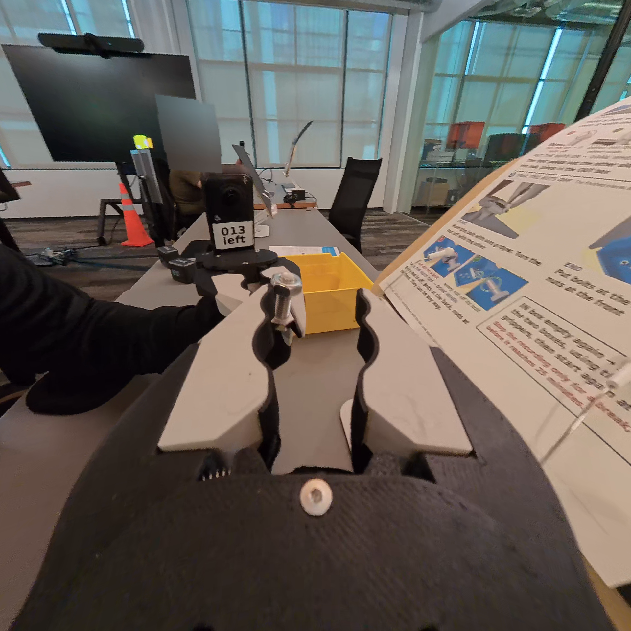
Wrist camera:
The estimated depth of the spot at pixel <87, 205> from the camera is 15 feet.
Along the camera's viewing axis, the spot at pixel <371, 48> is 13 feet out.
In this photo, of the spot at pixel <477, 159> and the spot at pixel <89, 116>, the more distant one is the spot at pixel <477, 159>.
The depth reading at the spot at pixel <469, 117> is 15 feet.
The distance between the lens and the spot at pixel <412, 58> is 13 feet.
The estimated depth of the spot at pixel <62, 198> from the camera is 14 feet.
